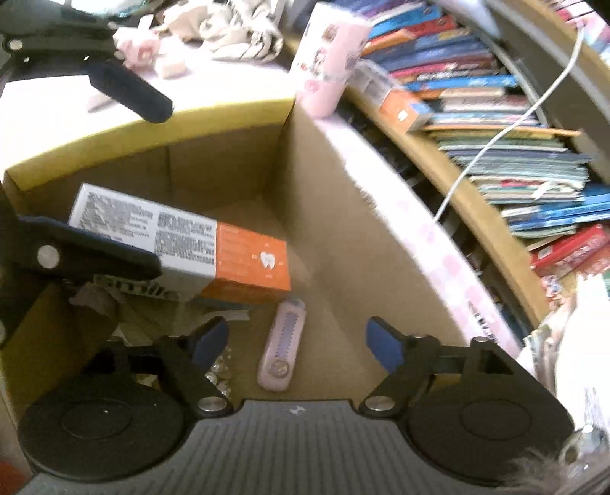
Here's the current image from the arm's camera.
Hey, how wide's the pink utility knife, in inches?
Approx. 1.0 inches.

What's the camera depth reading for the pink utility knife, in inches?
Approx. 8.1 inches.

